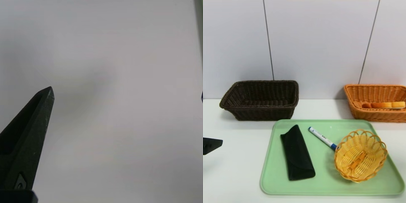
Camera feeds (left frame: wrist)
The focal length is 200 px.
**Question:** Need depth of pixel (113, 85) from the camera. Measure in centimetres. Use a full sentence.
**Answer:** The range from the camera to pixel (113, 85) is 27.8 cm.

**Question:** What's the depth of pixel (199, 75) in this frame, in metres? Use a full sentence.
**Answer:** The estimated depth of pixel (199, 75) from the camera is 0.263 m.

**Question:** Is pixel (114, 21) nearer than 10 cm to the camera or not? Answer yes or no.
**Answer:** no

